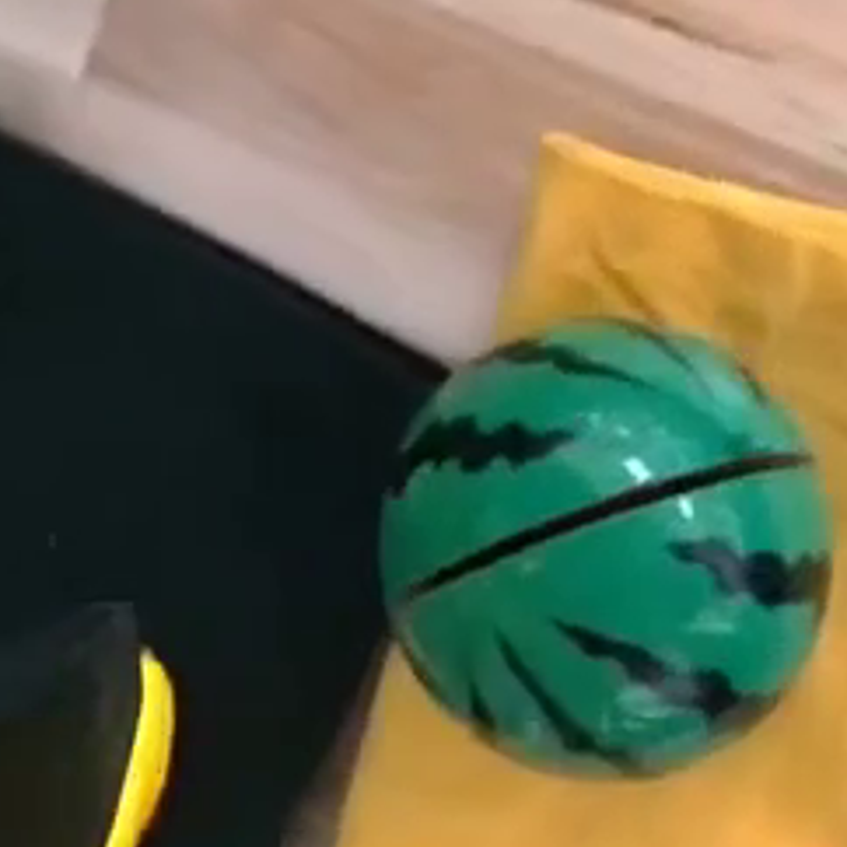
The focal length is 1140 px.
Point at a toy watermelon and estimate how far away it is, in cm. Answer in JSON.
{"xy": [607, 551], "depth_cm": 13.1}
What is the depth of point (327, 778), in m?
0.214
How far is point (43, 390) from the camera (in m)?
0.212
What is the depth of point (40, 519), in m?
0.214
